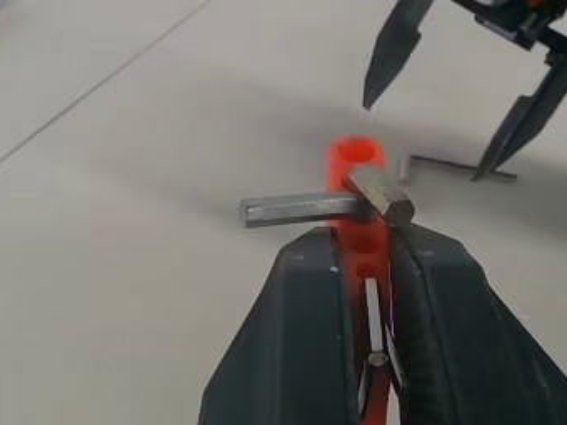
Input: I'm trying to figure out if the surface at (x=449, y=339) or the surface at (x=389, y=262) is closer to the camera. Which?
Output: The surface at (x=449, y=339)
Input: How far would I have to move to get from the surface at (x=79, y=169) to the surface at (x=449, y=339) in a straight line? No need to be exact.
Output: 29 centimetres
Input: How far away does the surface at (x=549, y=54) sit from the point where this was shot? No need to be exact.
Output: 30 centimetres
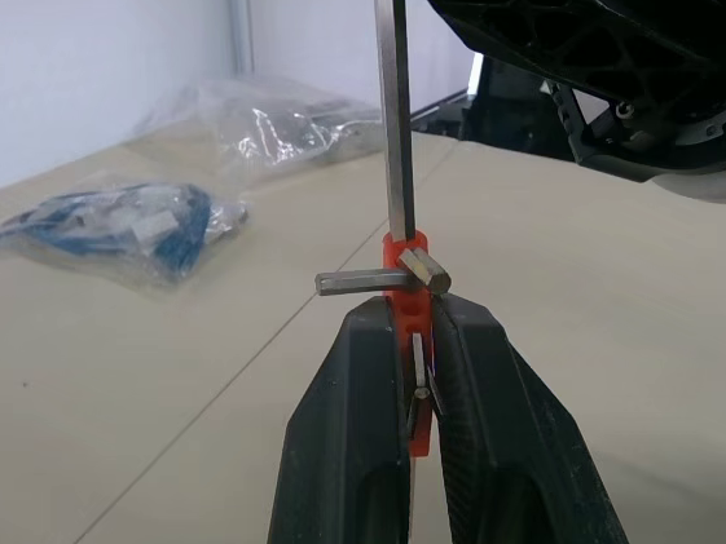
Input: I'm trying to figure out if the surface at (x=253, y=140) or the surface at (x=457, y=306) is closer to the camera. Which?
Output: The surface at (x=457, y=306)
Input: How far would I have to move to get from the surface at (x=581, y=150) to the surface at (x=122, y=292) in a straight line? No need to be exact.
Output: 36 centimetres
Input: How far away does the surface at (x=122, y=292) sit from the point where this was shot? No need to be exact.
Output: 39 centimetres
